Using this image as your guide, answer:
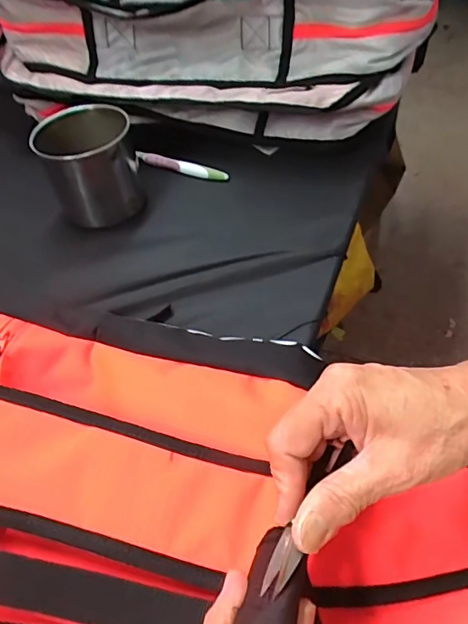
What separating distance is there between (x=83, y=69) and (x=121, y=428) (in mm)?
490

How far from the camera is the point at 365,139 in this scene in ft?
1.886

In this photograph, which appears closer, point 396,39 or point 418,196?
point 396,39

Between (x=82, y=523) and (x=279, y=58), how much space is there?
504mm

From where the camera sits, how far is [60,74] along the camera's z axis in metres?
0.599

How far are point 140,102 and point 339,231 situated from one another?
294mm

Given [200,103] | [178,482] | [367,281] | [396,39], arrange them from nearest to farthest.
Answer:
[178,482]
[396,39]
[200,103]
[367,281]

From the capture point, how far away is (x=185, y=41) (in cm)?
56.3

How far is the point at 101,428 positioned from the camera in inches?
12.20

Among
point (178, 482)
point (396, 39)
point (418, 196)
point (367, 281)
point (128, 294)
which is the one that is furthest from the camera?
point (418, 196)

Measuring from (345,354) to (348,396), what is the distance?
3.469ft

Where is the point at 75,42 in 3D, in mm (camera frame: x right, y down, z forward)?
(-198, -336, 590)

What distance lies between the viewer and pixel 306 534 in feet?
0.704

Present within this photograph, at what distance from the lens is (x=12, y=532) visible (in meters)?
0.269

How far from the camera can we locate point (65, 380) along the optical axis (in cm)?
35.7

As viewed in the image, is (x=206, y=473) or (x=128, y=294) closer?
(x=206, y=473)

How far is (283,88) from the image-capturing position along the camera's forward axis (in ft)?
1.705

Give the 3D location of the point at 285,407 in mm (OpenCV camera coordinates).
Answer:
(36, 68, 335)

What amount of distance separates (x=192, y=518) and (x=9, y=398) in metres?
0.145

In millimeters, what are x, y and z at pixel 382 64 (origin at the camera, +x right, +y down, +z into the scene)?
(160, -266, 509)

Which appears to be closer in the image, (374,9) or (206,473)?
(206,473)

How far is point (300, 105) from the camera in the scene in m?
0.511

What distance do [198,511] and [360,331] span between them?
1040mm
